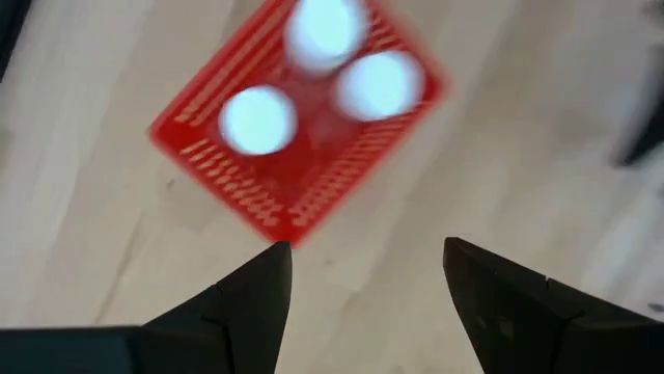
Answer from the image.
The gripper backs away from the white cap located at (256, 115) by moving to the right.
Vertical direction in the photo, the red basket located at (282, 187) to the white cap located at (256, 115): up.
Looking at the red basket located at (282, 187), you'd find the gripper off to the right in this shot.
